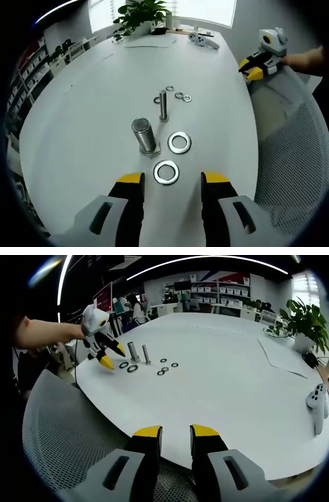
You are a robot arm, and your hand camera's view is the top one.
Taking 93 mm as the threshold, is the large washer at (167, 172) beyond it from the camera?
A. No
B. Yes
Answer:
B. Yes
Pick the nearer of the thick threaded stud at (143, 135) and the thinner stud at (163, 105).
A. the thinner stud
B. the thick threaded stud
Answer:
B. the thick threaded stud
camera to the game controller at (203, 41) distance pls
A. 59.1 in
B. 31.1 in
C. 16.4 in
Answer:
C. 16.4 in
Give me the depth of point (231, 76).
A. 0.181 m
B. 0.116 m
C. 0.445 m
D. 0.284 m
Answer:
D. 0.284 m
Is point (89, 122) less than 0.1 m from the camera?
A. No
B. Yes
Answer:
A. No
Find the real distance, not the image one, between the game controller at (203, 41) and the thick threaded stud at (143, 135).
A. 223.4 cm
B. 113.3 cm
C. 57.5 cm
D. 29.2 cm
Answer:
C. 57.5 cm
